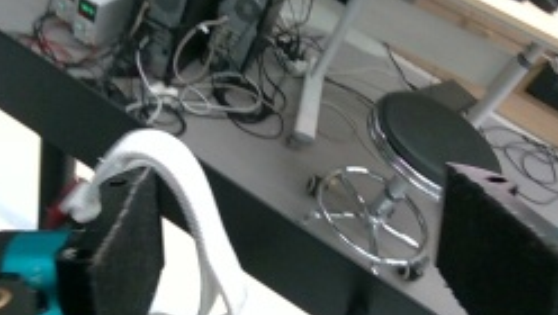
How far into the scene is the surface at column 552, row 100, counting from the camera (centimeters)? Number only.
228
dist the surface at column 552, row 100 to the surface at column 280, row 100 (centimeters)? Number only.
134
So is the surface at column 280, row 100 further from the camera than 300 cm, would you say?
no
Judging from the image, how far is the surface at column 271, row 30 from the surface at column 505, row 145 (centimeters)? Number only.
119
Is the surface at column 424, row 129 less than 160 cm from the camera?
yes
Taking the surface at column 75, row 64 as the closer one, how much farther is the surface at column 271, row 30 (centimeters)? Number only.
33
